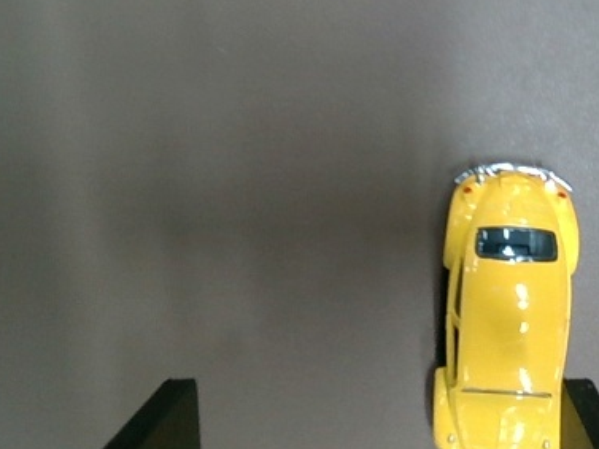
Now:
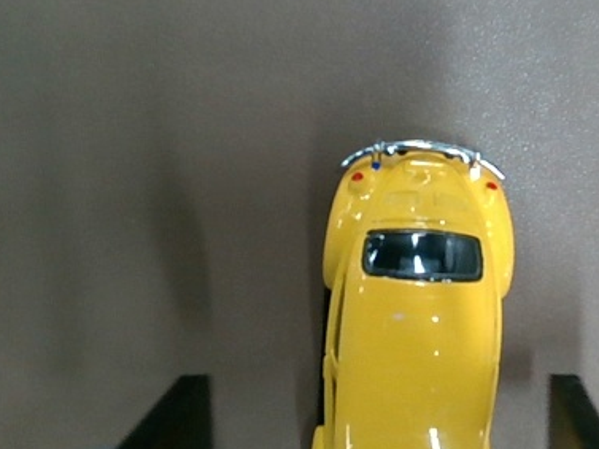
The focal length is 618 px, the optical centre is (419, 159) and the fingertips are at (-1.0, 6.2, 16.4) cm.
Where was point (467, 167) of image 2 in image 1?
[544, 182]
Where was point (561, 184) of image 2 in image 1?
out of view
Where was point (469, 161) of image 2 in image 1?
[545, 177]
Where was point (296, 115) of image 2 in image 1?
[417, 142]
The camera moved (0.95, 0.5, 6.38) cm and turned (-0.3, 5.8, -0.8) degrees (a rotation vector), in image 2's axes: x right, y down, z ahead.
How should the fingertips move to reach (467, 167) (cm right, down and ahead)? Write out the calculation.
In image 1: (544, 182)
Lens distortion: small
With the camera's turn undone = (544, 182) rotated by (0.3, -5.8, 0.8) degrees = (480, 180)
Disparity in x = 480 − 467 = 13 px
Pixels from centre = 480 − 419 = 61 px
Depth = (focal length × move right − pixels from centre × move ahead) ÷ disparity = (618 × 0.95 − 61 × 6.38) ÷ 13 = (587.1 − 389.18) ÷ 13 = 197.92 ÷ 13 = 15.2 cm
Right of the camera = (x − centre x) × depth ÷ focal length = (467 − 419) × 15.2 ÷ 618 = 1.2 cm
Down from the camera = (y − centre y) × depth ÷ focal length = (167 − 159) × 15.2 ÷ 618 = 0.2 cm
From the fingertips = (right, down, depth) − fingertips = (1.2, 0.2, 15.2) − (-1.0, 6.2, 16.4) = (2.2, -6.0, -1.2) cm
Would the fingertips close on that exact spot? no
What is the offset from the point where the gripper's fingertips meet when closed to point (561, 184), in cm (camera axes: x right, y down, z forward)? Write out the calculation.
In image 1: out of view, so can't triangulate
Depth by eye ≈ 16.1 cm
Right of the camera = (x − centre x) × depth ÷ focal length = (561 − 419) × 16.1 ÷ 618 = 3.7 cm
Down from the camera = (y − centre y) × depth ÷ focal length = (184 − 159) × 16.1 ÷ 618 = 0.7 cm
From the fingertips = (right, down, depth) − fingertips = (3.7, 0.7, 16.1) − (-1.0, 6.2, 16.4) = (4.7, -5.5, -0.3) cm
Would the fingertips close on that exact spot? no
